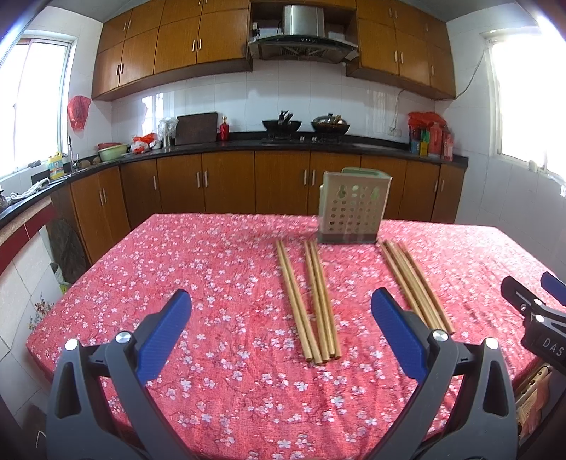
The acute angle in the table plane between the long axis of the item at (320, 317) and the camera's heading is 1 degree.
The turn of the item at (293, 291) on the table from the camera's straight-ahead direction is 10 degrees.
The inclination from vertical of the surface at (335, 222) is 1 degree.
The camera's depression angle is 25 degrees.
